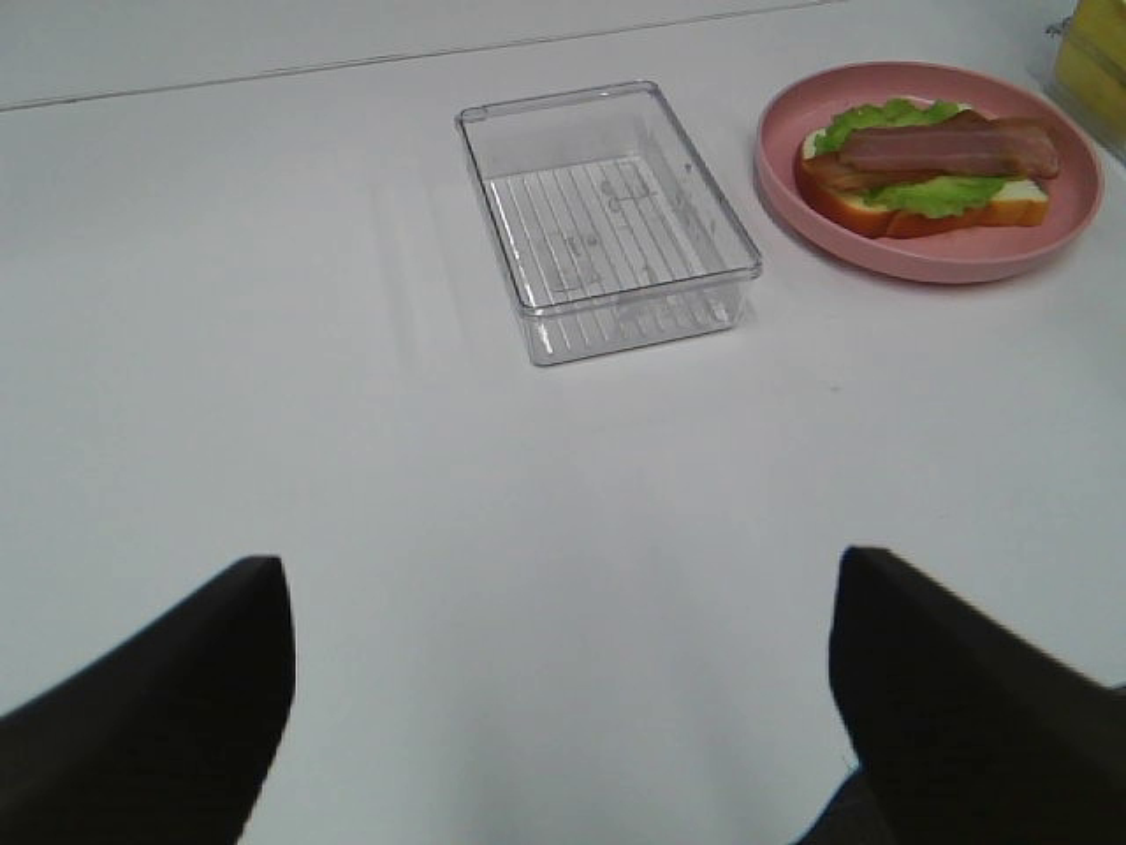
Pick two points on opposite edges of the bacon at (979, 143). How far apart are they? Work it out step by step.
Physical size ≈ 13.0 cm
Opposite edges: (845, 142), (1053, 145)
Size in the image = sqrt((1053 - 845)^2 + (145 - 142)^2) = 208 px
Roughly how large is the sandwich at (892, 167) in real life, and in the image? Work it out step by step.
Physical size ≈ 15.9 cm
Opposite edges: (796, 167), (1058, 167)
Size in the image = 1058 - 796 = 262 px
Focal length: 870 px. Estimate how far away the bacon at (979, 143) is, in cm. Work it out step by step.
Depth = focal length * physical size / size in the image = 870 * 13.0 / 208 = 54.4 cm
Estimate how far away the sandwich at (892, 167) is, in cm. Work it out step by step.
Depth = focal length * physical size / size in the image = 870 * 15.9 / 262 = 52.8 cm
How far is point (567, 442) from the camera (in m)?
0.442
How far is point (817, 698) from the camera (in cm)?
35.7
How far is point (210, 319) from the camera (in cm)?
49.8
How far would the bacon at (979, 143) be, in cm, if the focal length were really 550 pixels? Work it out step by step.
Depth = focal length * physical size / size in the image = 550 * 13.0 / 208 = 34.4 cm
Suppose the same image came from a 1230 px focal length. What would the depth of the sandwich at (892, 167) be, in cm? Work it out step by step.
Depth = focal length * physical size / size in the image = 1230 * 15.9 / 262 = 74.6 cm
